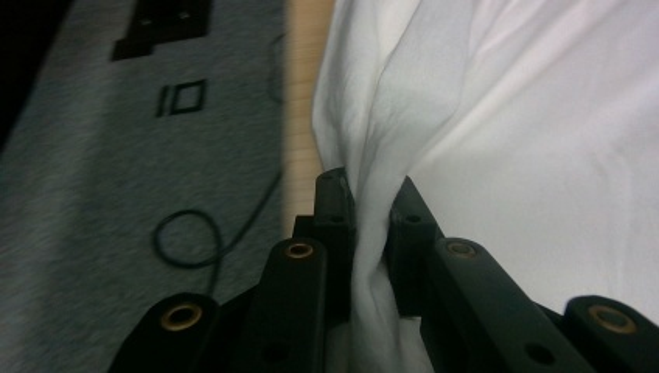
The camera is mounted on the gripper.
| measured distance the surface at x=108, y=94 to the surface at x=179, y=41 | 29.2 cm |
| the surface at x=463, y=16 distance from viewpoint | 16.2 cm |
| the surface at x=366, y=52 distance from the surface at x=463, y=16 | 5.9 cm |
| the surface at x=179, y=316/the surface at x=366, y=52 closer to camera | The surface at x=179, y=316 |
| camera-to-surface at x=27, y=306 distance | 79.3 cm |
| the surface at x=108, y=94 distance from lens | 108.1 cm |
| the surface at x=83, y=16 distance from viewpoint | 129.8 cm |
